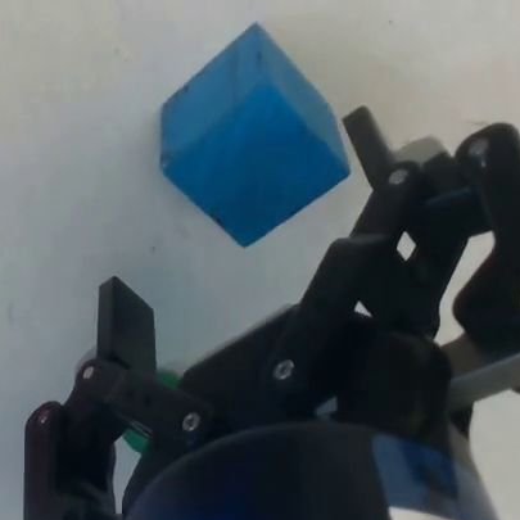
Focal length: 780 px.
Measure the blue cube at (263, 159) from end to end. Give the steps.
Real size ≈ 6.7 cm
Edge pixels: (193, 77), (304, 206)
Size in the image = √((304 - 193)² + (206 - 77)²) = 170 px
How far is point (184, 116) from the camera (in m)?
0.288
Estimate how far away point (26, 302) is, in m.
0.385
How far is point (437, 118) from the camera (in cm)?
31.7
